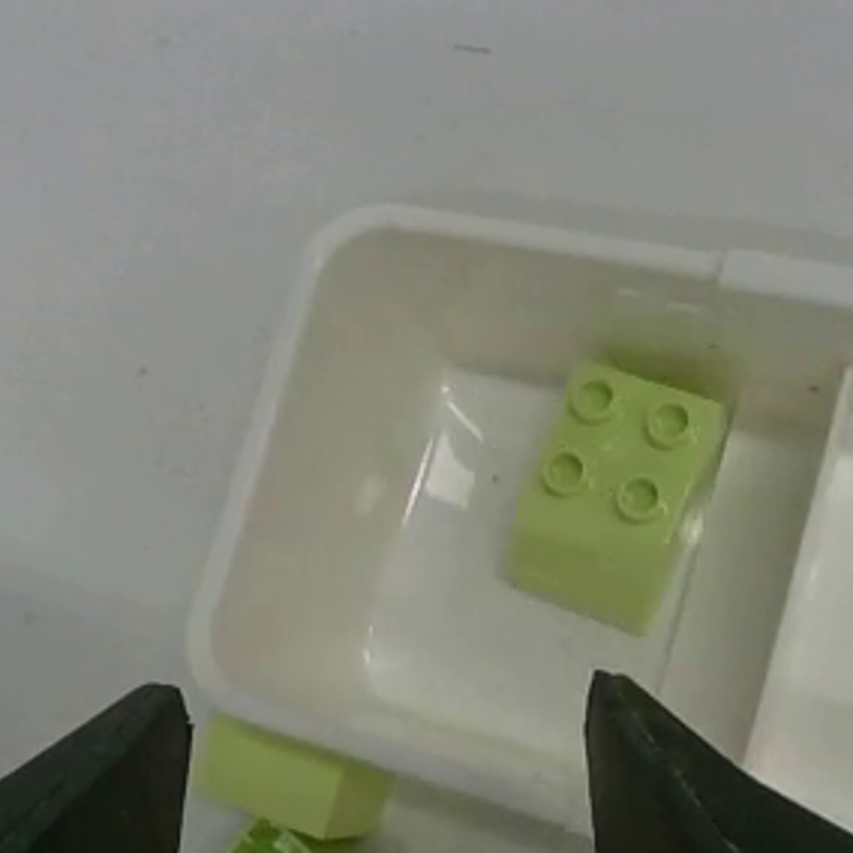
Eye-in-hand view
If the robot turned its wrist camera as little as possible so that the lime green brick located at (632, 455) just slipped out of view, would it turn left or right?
left
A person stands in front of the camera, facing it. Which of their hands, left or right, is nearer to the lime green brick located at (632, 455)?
left
